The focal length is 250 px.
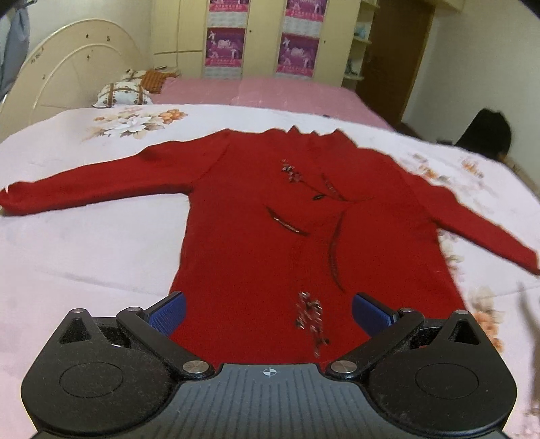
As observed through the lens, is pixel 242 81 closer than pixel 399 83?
Yes

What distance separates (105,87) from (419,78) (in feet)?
11.79

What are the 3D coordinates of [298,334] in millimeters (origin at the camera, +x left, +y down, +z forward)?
(-25, 87, 206)

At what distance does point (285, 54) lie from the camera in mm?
2097

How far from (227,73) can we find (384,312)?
9.055ft

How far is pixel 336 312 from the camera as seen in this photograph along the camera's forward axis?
225mm

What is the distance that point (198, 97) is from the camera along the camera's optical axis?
1.45 m

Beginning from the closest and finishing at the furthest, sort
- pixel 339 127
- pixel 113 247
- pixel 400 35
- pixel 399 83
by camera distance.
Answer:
pixel 113 247 → pixel 339 127 → pixel 400 35 → pixel 399 83

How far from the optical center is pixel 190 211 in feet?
0.95

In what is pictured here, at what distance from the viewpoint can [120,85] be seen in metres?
1.12

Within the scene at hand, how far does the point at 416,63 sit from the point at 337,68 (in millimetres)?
1370

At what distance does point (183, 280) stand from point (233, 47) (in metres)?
2.64

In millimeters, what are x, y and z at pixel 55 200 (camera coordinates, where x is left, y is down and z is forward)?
(315, -49, 268)

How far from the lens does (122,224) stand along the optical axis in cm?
26.8

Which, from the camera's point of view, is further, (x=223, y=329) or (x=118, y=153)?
(x=118, y=153)

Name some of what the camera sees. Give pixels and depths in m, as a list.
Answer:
- red knitted long-sleeved sweater (287, 216): 0.307 m
- white floral bed sheet (84, 253): 0.230 m

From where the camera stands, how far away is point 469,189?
0.47 m

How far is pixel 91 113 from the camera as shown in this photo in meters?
0.50
